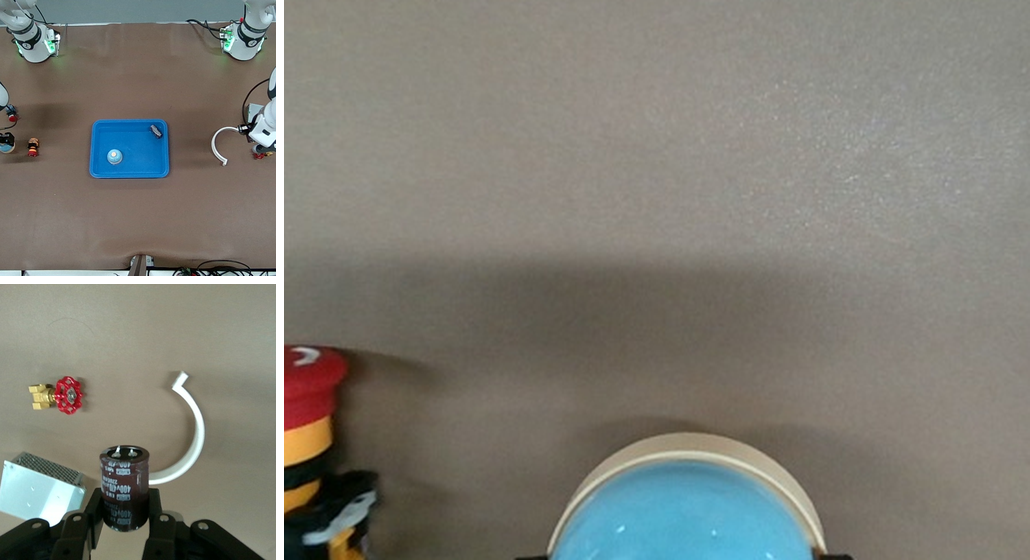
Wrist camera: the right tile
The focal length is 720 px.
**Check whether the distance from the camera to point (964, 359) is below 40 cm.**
Yes

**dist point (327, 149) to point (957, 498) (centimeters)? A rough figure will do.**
19 cm

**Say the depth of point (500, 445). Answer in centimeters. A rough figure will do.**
20 cm

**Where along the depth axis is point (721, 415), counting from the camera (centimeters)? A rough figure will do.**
19 cm

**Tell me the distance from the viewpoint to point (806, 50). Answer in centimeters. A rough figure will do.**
18 cm

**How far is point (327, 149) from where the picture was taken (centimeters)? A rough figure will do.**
20 cm

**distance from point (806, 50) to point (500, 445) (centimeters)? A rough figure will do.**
13 cm

